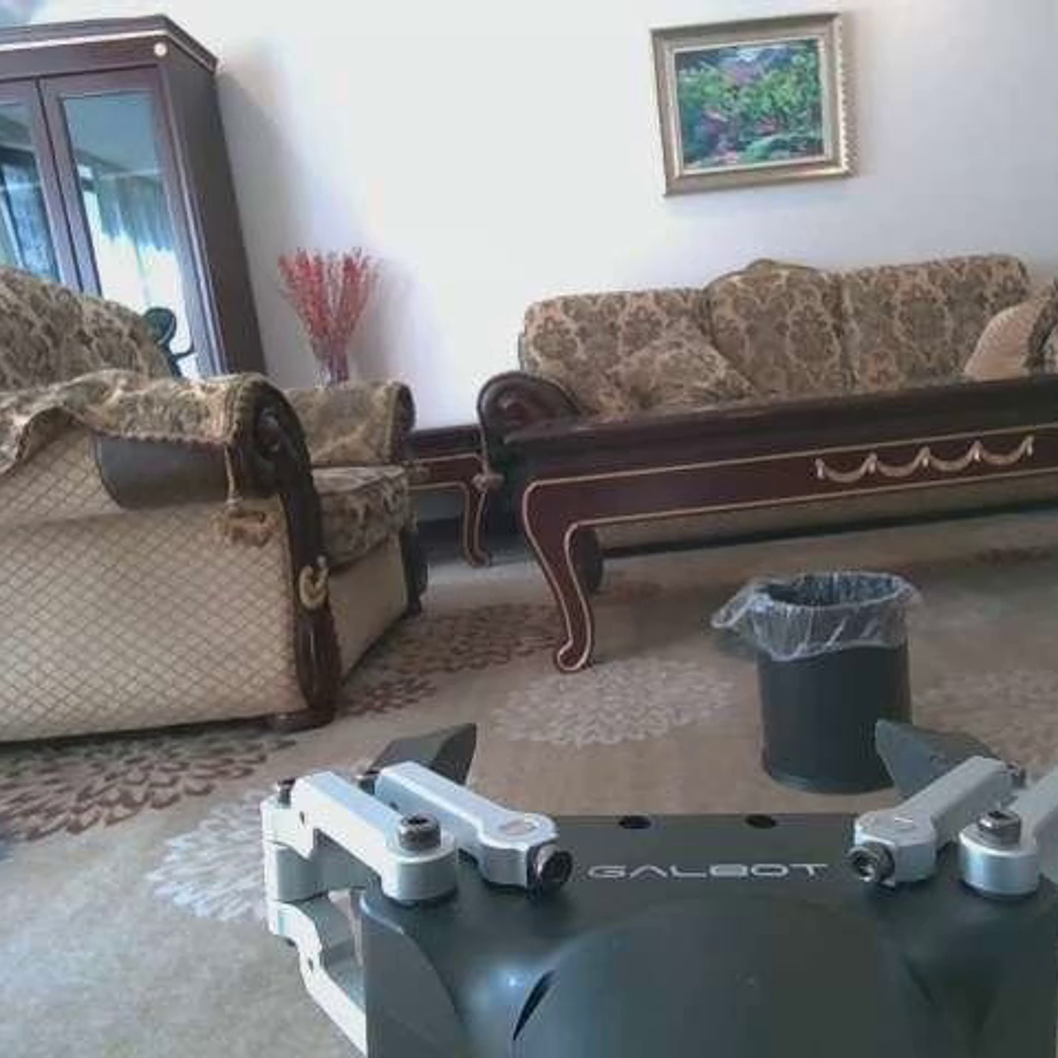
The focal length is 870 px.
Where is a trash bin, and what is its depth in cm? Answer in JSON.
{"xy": [829, 640], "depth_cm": 114.0}
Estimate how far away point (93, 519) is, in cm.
149.8
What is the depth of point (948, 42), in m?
3.567
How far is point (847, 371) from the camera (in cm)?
346.8
